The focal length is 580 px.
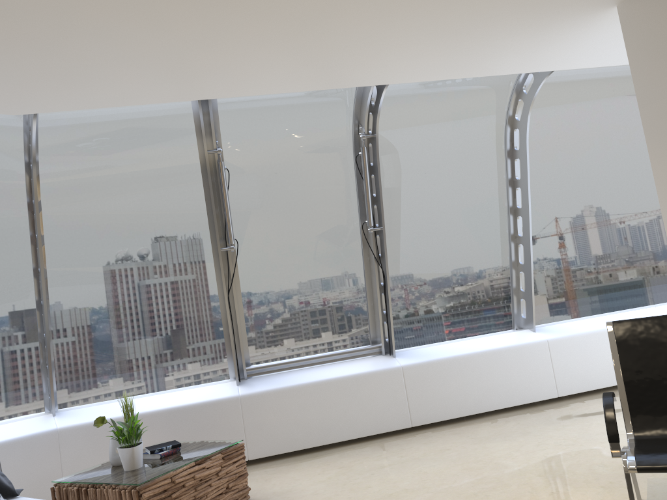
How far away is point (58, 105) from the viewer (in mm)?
3898

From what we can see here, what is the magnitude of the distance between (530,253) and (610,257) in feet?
4.01

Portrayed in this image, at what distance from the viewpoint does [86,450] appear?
4919 millimetres

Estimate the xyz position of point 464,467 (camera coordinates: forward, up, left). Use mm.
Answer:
(4140, -1562, -936)

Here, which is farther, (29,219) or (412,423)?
(412,423)

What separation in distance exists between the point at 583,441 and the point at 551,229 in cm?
256

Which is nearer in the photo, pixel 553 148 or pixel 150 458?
pixel 150 458

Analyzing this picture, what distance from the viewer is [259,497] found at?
4197 mm

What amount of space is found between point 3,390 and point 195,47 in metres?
3.63

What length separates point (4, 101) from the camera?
3704 mm

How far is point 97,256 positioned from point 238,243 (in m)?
1.28

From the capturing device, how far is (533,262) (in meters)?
6.23

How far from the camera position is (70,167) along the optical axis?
16.6 feet

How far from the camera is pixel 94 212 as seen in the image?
205 inches

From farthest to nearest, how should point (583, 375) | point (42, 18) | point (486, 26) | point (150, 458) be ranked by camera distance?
point (583, 375) > point (150, 458) > point (486, 26) > point (42, 18)

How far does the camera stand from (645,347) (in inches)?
121

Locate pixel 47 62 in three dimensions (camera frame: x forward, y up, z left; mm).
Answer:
(3292, 1071, 1628)

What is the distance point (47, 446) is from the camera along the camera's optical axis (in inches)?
190

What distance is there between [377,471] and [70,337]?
3.04 metres

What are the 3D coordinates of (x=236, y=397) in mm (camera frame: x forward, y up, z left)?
(5197, -1327, 870)

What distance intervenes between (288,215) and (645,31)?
3.26 meters

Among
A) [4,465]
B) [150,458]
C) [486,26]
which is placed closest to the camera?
[486,26]

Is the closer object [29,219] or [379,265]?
[29,219]
